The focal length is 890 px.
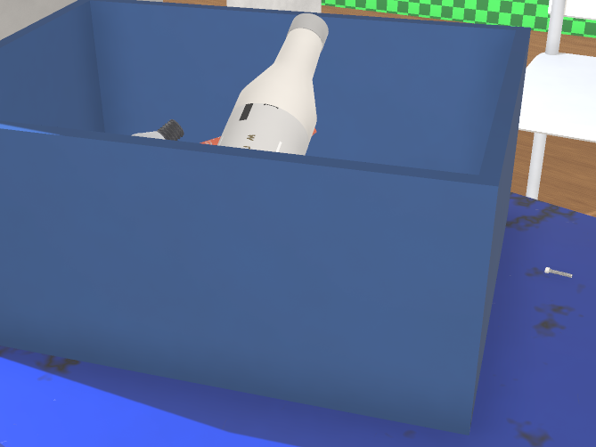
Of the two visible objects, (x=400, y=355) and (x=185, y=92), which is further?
(x=185, y=92)

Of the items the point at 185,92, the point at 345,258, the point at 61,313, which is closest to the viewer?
the point at 345,258

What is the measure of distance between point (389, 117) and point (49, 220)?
333 millimetres

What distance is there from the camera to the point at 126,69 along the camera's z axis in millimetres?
825

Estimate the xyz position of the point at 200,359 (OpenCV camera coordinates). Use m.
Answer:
(-0.064, 0.089, 0.579)

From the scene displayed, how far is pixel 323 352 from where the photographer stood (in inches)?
21.56

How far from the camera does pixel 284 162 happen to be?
49.3cm

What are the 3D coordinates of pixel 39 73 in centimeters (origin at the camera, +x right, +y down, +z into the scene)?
(-21.6, -12.6, 73.8)

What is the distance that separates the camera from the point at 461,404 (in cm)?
53.7

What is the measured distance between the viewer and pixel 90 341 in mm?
600

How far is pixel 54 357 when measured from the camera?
0.61 m

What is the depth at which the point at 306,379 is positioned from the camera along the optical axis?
562mm

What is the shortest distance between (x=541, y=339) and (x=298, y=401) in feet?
0.61

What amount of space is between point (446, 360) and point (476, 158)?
0.29m

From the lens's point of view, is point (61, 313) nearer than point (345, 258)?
No

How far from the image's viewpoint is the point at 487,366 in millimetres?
606

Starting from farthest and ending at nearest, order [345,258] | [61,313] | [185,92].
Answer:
[185,92] > [61,313] > [345,258]

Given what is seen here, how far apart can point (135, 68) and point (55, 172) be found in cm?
30.3

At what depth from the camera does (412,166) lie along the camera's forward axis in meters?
0.79

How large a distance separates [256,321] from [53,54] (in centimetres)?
34.3

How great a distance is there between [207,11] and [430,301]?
1.266ft

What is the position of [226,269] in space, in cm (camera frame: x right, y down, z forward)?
(-4.3, 2.8, 53.9)

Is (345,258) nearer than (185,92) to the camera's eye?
Yes
